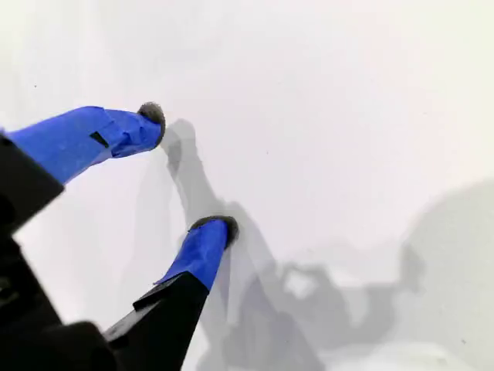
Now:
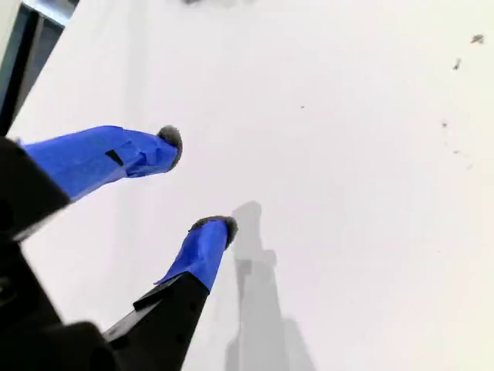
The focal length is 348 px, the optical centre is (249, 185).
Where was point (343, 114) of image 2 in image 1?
out of view
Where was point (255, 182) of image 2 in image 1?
[232, 86]
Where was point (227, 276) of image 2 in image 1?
[227, 198]
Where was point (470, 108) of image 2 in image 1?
out of view
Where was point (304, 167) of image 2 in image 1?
[291, 54]
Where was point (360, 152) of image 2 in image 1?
[361, 19]
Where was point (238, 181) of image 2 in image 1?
[210, 90]
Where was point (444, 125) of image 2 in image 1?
out of view
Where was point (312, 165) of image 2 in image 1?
[301, 50]
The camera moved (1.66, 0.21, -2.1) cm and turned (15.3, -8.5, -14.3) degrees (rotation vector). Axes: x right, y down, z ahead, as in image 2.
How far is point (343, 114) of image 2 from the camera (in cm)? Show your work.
In image 1: out of view, so can't triangulate
Depth ≈ 13.8 cm
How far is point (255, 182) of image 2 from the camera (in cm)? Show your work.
In image 1: (232, 86)
Lens distortion: small
Without the rotation = (232, 86) rotated by (-15.3, 8.5, 14.3) degrees = (296, 186)
Parallax in x = 296 − 255 = 41 px
Pixels from centre = 296 − 249 = 47 px
Depth = (focal length × move right − pixels from centre × move ahead) ÷ parallax = (348 × 1.66 − 47 × (-2.1)) ÷ 41 = (577.68 − (-98.7)) ÷ 41 = 676.38 ÷ 41 = 16.5 cm
